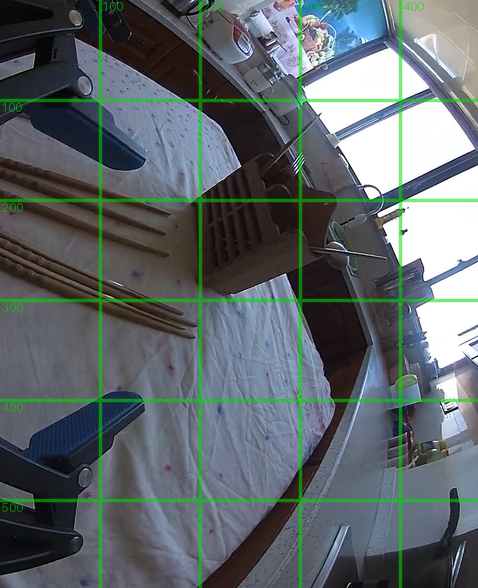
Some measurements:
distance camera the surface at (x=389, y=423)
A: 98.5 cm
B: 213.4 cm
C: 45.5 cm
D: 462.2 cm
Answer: A
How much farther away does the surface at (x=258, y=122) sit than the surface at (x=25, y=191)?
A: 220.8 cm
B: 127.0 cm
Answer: B
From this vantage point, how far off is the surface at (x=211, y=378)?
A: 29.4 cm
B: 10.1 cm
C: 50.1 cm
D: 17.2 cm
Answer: A
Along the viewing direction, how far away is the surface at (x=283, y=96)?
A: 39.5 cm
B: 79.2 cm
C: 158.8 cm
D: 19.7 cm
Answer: C
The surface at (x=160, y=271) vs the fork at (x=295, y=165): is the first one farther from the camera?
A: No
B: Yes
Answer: A
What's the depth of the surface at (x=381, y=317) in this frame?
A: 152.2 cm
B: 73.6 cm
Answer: A
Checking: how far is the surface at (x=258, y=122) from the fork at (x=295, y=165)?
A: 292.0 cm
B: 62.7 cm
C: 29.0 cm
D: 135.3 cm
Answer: D
